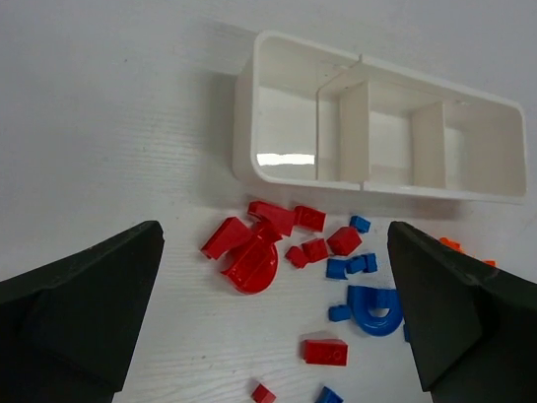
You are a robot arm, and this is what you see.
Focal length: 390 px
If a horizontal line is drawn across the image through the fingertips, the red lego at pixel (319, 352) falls below it.
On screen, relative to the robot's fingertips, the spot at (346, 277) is lower.
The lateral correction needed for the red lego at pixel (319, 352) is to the right.
